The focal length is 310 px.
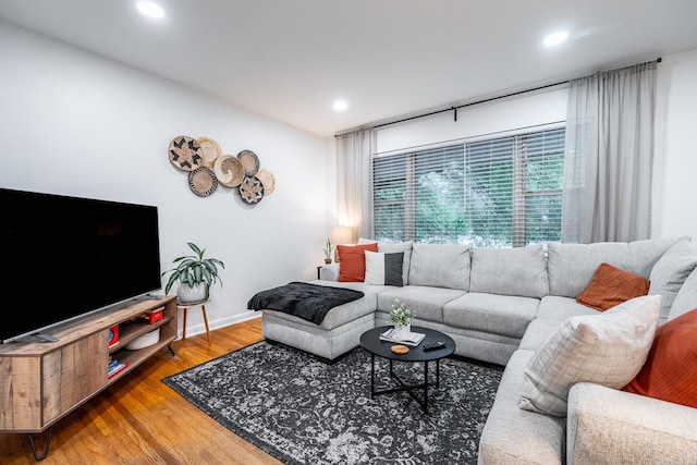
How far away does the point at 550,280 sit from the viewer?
277 centimetres

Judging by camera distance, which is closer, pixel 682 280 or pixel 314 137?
pixel 682 280

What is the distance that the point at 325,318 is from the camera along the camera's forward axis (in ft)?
8.09

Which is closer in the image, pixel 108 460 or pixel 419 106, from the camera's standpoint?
pixel 108 460

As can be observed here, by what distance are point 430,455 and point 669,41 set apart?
358 cm

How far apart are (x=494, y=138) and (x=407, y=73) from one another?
1381 millimetres

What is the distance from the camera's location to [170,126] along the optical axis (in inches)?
121

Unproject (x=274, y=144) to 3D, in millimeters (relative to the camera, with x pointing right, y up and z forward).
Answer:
(-983, 1179, 4141)

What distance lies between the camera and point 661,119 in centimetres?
276

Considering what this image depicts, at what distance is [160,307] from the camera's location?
8.38ft

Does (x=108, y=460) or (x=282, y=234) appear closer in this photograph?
(x=108, y=460)

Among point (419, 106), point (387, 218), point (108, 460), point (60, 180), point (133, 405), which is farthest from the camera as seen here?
point (387, 218)

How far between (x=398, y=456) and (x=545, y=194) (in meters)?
3.03

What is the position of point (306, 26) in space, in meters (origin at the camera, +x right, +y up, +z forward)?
(-0.31, 1.50, 2.25)

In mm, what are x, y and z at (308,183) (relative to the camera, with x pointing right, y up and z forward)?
(-601, 741, 4680)

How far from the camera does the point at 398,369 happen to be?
2.36 metres

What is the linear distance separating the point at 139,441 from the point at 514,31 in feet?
11.8

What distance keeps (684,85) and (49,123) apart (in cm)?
521

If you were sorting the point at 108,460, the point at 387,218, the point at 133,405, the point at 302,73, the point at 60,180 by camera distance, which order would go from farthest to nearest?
the point at 387,218 → the point at 302,73 → the point at 60,180 → the point at 133,405 → the point at 108,460

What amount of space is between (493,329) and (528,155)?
2095 mm

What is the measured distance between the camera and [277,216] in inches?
164

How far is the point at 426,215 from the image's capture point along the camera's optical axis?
416 cm

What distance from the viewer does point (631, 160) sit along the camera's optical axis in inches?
111
